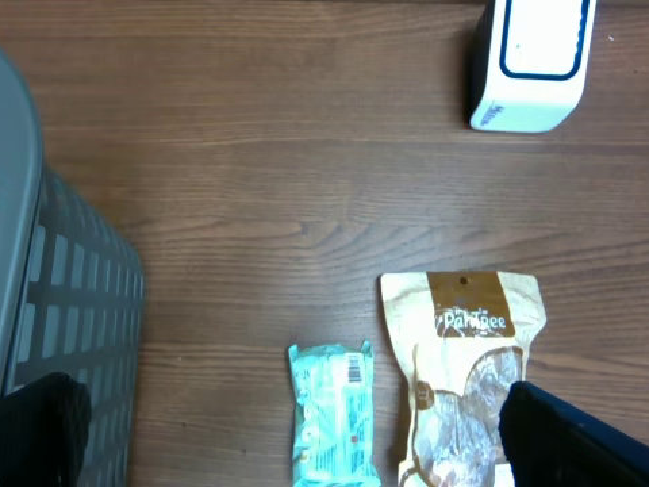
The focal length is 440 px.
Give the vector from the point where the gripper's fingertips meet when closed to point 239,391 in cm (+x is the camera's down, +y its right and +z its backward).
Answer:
(10.5, -7.1, -31.1)

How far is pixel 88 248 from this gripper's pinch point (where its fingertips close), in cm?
20.6

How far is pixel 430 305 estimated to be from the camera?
1.326 feet

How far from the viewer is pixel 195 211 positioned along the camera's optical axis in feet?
1.427

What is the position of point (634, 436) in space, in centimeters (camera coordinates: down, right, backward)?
(17.7, 28.4, -42.2)

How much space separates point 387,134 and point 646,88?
28.3 centimetres

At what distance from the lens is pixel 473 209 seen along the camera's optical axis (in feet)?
1.486

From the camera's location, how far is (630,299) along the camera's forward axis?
44.5 centimetres

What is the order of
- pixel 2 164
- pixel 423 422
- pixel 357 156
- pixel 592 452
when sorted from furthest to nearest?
pixel 357 156 > pixel 423 422 > pixel 2 164 > pixel 592 452

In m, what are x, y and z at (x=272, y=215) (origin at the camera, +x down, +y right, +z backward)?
(-0.028, -0.053, -0.439)

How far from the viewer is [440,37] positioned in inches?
19.14

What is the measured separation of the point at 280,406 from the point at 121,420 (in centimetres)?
13.9

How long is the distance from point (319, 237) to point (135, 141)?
0.217 metres

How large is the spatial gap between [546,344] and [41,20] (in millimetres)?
631

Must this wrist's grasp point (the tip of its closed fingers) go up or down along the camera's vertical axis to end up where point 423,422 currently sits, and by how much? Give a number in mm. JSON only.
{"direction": "down", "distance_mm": 116}

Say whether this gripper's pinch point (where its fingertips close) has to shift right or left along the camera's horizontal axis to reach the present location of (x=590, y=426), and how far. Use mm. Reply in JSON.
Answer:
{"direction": "right", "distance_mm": 52}

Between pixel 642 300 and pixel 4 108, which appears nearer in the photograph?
pixel 4 108

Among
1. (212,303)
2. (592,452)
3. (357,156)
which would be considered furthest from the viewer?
(357,156)

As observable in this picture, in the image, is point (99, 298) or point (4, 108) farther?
point (99, 298)

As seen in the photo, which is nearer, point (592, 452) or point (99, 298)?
point (592, 452)

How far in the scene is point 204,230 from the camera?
43.2 cm

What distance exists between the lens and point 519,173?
1.518 feet

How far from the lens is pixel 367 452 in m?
0.377

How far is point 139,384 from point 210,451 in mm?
90

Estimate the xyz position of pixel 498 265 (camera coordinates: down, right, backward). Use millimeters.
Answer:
(22, 169, -444)

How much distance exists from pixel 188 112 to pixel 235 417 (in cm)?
31.0

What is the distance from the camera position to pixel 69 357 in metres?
0.225
